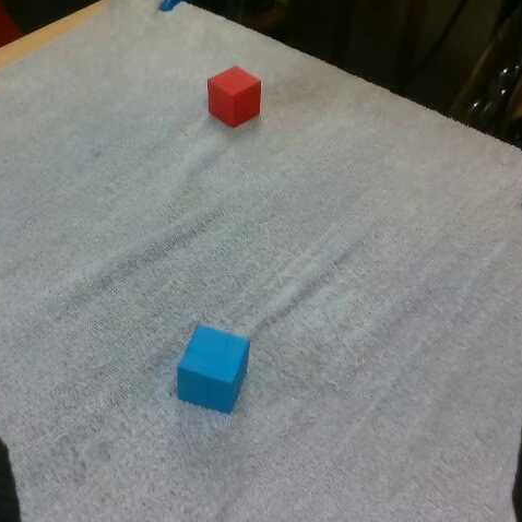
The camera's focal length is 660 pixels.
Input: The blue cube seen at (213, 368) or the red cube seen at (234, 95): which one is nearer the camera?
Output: The blue cube
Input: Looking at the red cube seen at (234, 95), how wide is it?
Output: 5.0 cm
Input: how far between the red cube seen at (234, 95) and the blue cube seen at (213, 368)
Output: 29.3 cm
